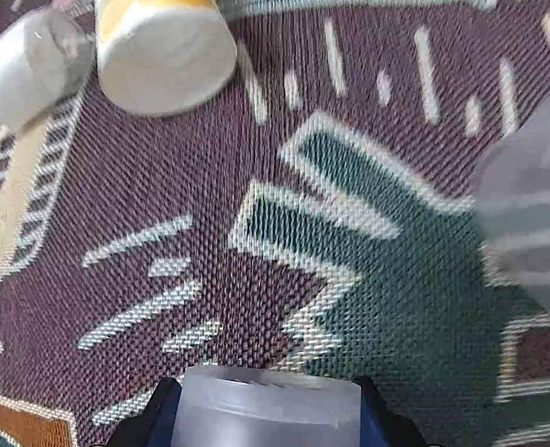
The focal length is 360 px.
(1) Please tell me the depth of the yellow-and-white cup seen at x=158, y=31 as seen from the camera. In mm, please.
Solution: 127 mm
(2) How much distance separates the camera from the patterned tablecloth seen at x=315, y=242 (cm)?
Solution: 14.4 cm
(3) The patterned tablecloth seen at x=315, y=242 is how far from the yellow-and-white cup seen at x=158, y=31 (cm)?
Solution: 10.9 cm
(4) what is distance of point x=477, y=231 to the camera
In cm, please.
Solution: 12.9 cm
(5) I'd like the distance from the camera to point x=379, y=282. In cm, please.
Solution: 13.3 cm
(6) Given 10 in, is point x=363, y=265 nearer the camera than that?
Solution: yep
